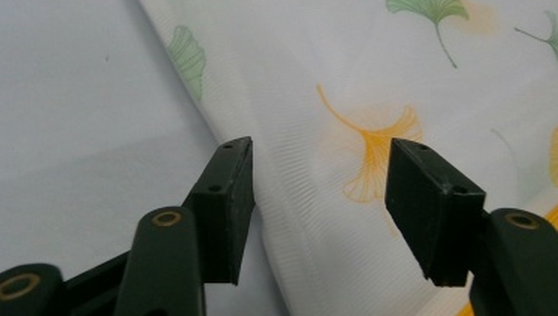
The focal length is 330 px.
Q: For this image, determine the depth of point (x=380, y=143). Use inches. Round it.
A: Roughly 6 inches.
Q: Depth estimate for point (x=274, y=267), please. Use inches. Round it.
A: Roughly 5 inches.
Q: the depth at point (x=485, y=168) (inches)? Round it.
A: Roughly 7 inches.
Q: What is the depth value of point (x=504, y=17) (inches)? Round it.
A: Roughly 8 inches.
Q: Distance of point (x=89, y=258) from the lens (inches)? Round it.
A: Roughly 4 inches.
